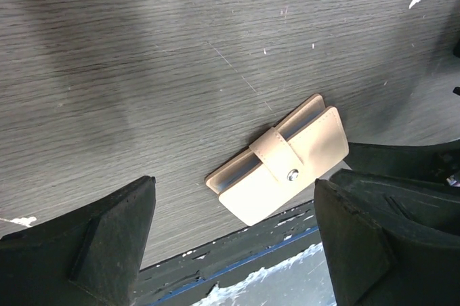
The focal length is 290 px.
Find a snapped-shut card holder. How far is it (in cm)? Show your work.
Location: (301, 148)
Endpoints: (225, 206), (339, 118)
Size in pixels = √((339 - 225)² + (206 - 118)²) = 144 px
Actual size ≈ 10.4 cm
Distance from the camera = focal length · actual size / size in pixels = 290 · 10.4 / 144 = 20.9 cm
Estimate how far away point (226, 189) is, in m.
0.208
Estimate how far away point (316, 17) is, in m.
0.168
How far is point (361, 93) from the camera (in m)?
0.231
